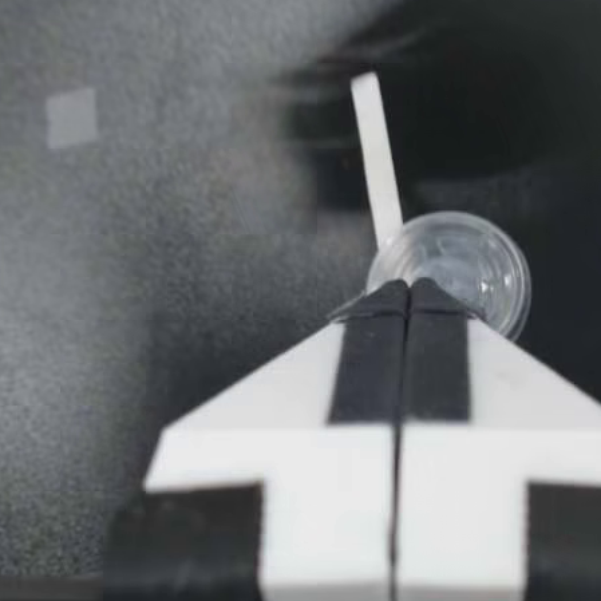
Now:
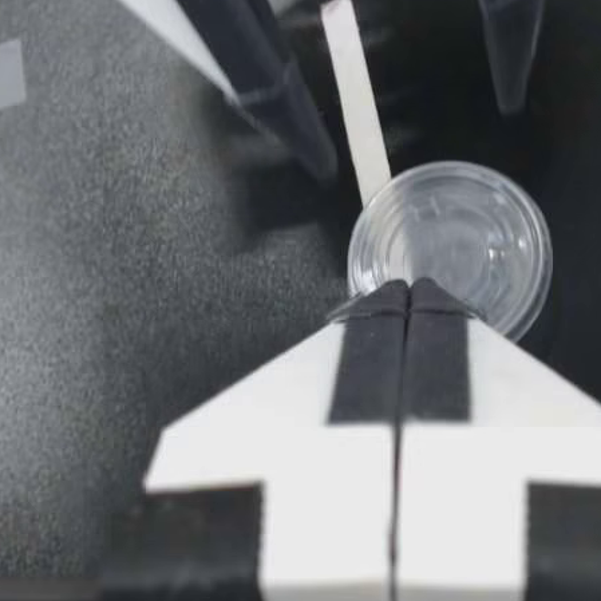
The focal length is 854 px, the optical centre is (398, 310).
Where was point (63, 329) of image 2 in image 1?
[116, 331]
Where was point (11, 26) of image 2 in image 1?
[87, 76]
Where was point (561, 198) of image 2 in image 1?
[541, 247]
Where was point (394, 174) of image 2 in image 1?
[405, 220]
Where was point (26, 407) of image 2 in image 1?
[78, 394]
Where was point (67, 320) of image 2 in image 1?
[120, 323]
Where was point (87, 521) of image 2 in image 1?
[125, 493]
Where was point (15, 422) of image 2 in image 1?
[68, 406]
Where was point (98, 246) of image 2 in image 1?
[150, 263]
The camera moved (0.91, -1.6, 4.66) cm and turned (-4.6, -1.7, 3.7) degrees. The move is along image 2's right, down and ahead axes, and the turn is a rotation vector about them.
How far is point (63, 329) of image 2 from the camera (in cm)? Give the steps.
Match in image 1: (116, 331)
Lens distortion: small
Corrected for the turn = (116, 331) rotated by (4.6, 1.7, -3.7) degrees = (143, 280)
Parallax in x = 143 - 63 = 80 px
Pixels from centre = 143 - 398 = -255 px
Depth = (focal length * move right - pixels from centre * move ahead) / parallax = (854 * 0.91 - (-255) * 4.66) / 80 = (777.14 - (-1188.3)) / 80 = 1965.44 / 80 = 24.6 cm
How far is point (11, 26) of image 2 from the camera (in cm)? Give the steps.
Match in image 1: (87, 76)
Lens distortion: small
Corrected for the turn = (87, 76) rotated by (4.6, 1.7, -3.7) degrees = (91, 24)
Parallax in x = 91 - 11 = 80 px
Pixels from centre = 91 - 398 = -307 px
Depth = (focal length * move right - pixels from centre * move ahead) / parallax = (854 * 0.91 - (-307) * 4.66) / 80 = (777.14 - (-1430.62)) / 80 = 2207.76 / 80 = 27.6 cm
